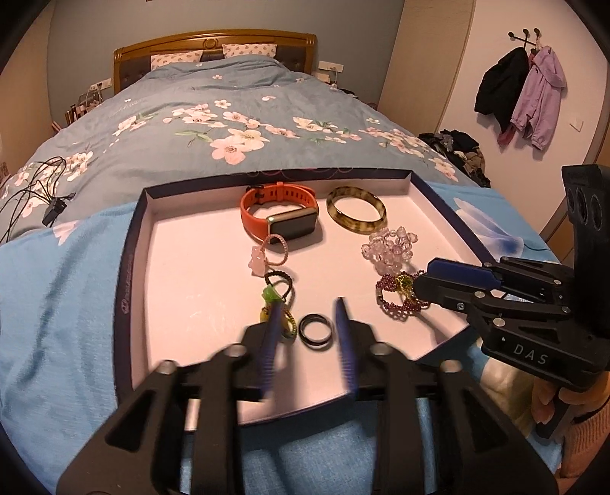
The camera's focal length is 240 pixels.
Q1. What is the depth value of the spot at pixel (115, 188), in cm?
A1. 28.5 centimeters

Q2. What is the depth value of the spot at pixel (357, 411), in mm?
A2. 109 millimeters

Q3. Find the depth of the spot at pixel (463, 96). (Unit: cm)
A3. 122.8 centimeters

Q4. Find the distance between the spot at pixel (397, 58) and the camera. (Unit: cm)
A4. 169.5 centimeters

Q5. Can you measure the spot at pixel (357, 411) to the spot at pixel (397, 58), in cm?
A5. 271.2 centimeters

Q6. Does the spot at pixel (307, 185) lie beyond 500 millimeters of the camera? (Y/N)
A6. N

